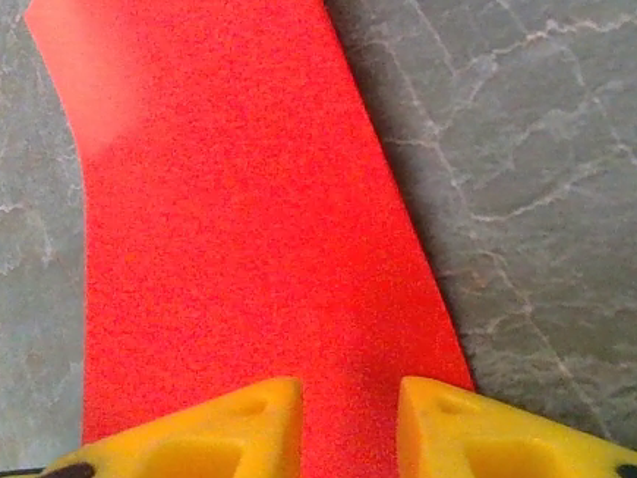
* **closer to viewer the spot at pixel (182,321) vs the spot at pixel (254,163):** the spot at pixel (254,163)
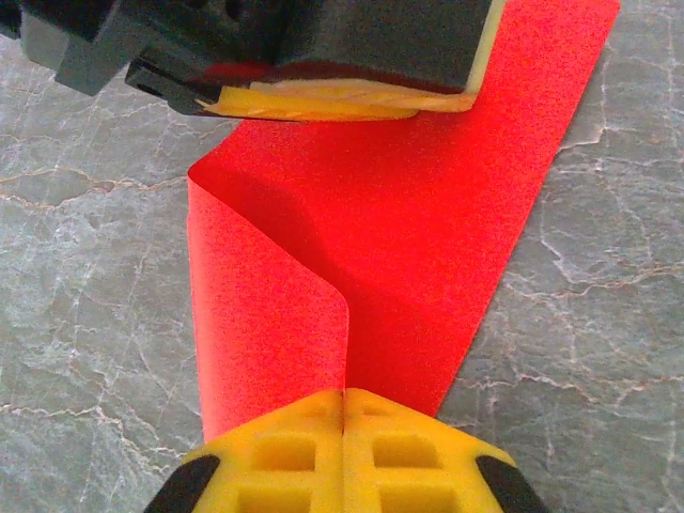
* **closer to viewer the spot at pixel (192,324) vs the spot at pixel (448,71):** the spot at pixel (448,71)
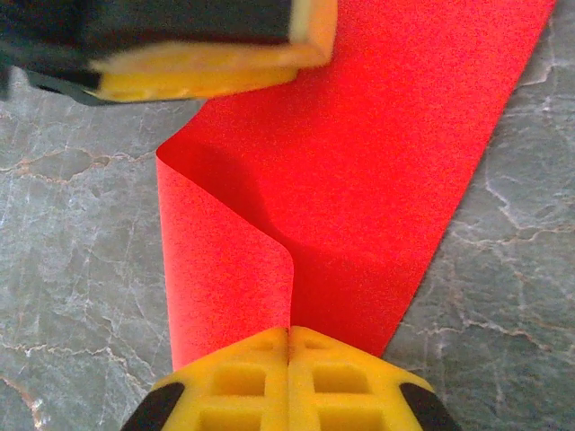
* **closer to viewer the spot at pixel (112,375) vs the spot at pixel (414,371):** the spot at pixel (414,371)
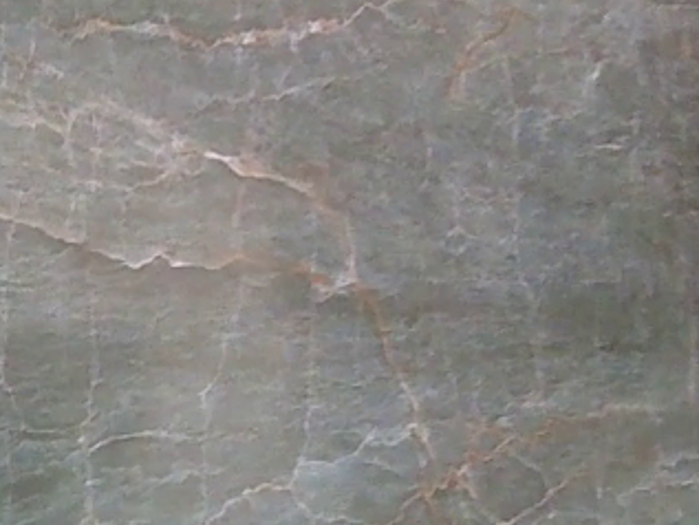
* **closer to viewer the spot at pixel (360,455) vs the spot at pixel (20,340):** the spot at pixel (20,340)
